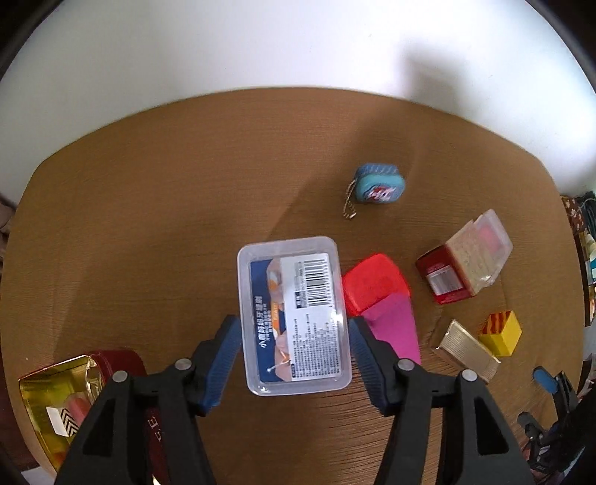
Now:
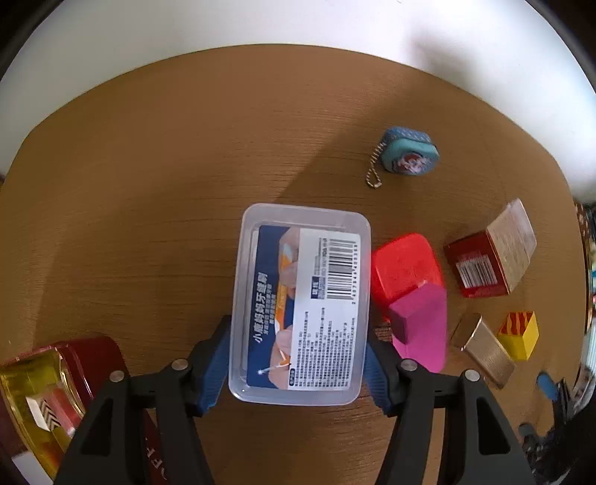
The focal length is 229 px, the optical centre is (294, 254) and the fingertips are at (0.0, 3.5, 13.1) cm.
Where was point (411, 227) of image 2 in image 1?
[382, 248]
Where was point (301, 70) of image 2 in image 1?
[287, 116]
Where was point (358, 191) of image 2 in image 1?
[336, 222]
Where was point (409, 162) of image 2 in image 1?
[378, 193]
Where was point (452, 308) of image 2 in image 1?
[426, 314]
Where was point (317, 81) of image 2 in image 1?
[300, 126]
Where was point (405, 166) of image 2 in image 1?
[374, 197]
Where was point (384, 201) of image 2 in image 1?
[359, 228]
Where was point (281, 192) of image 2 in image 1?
[271, 231]
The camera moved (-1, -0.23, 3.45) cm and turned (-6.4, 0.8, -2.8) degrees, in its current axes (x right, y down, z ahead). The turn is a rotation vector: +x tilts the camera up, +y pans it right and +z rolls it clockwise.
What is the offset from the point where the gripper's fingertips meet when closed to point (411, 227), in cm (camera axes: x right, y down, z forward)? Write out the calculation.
Match in image 1: (382, 248)
Lens distortion: too large to triangulate
Estimated depth ≈ 14.4 cm
Right of the camera ≈ 8.1 cm
Down from the camera ≈ -1.9 cm
From the fingertips = (right, down, depth) − fingertips = (8.1, -1.9, 14.4) − (0.0, 3.5, 13.1) = (8.1, -5.4, 1.3) cm
Would closing now pinch that exact spot? no
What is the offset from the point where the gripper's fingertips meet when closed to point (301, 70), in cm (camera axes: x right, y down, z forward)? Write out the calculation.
Match in image 1: (287, 116)
Lens distortion: too large to triangulate
Estimated depth ≈ 16.2 cm
Right of the camera ≈ 0.7 cm
Down from the camera ≈ -17.1 cm
From the fingertips = (right, down, depth) − fingertips = (0.7, -17.1, 16.2) − (0.0, 3.5, 13.1) = (0.7, -20.6, 3.1) cm
Would closing now pinch that exact spot? no
